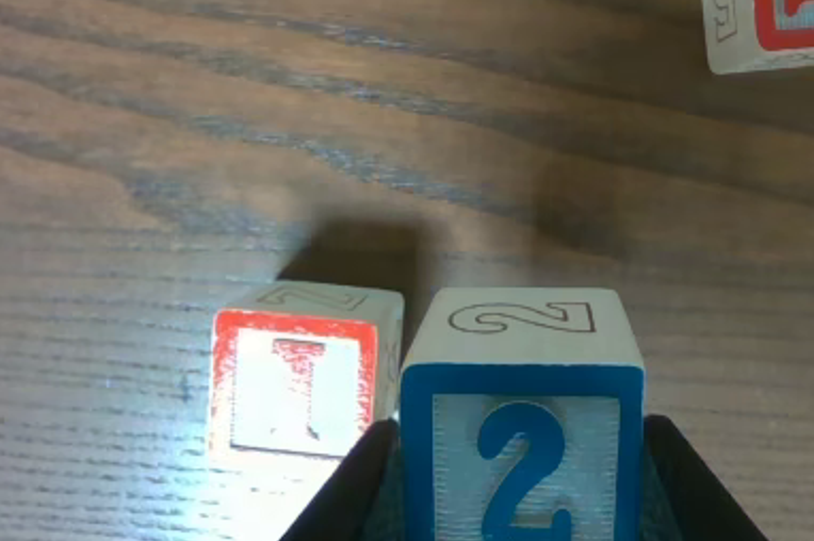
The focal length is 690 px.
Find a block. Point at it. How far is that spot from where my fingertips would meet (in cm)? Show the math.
Where the fingertips would meet: at (507, 476), depth ≈ 9.5 cm
Block: at (523, 373), depth ≈ 8.2 cm
Ahead = object depth − fingertip depth = 8.2 − 9.5 = -1.3 cm
Right of the fingertips ≈ 0.2 cm
Down from the fingertips ≈ -1.7 cm
Total distance = √(ahead² + right² + down²) = √((-1.3)² + 0.2² + (-1.7)²) = 2.1 cm
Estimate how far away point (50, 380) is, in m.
0.155
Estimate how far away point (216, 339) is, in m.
0.123
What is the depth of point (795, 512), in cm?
15.7
